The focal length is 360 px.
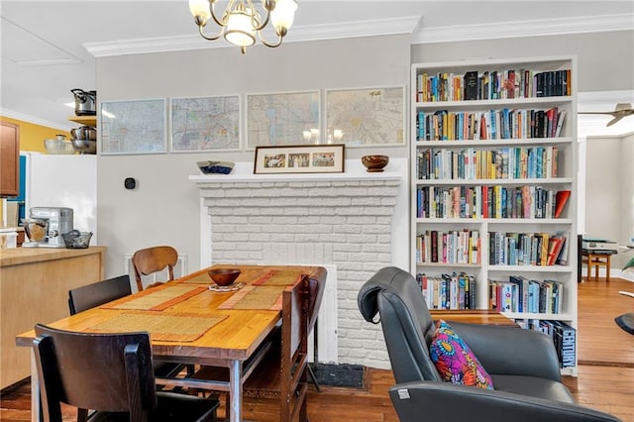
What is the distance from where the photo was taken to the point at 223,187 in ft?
9.18

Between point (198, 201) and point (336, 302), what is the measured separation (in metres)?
1.41

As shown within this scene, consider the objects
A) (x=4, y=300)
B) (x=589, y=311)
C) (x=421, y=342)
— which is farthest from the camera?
(x=589, y=311)

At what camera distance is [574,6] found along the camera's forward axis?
2.56 metres

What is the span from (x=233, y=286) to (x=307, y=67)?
187cm

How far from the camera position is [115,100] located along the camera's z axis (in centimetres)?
311

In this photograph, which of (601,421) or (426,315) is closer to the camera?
(601,421)

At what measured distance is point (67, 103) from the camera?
4500mm

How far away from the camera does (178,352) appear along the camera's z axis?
1170 millimetres

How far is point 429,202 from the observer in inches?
108

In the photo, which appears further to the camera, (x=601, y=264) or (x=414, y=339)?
(x=601, y=264)

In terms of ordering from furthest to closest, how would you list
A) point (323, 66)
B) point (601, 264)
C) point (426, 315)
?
1. point (601, 264)
2. point (323, 66)
3. point (426, 315)

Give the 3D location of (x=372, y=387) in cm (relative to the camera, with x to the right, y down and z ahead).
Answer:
(38, 119, 239)

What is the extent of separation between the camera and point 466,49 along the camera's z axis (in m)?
2.88

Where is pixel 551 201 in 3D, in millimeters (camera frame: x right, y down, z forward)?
(1729, -69, 2633)

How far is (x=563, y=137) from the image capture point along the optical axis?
8.52 feet

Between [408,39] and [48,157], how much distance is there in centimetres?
323

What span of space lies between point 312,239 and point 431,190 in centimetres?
99

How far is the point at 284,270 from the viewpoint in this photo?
2469 millimetres

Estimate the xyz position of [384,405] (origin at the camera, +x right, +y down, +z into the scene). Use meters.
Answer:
(0.41, 1.18, 2.17)

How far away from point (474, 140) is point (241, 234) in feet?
6.37

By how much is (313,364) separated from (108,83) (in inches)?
115
